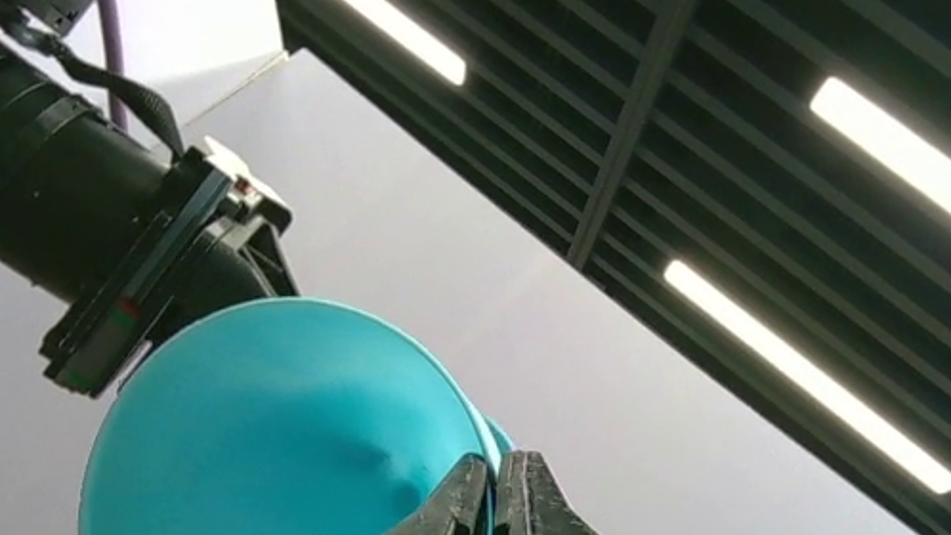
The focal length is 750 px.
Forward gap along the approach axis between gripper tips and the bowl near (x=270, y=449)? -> 1.3 cm.
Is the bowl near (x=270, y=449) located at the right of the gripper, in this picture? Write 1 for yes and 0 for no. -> 0
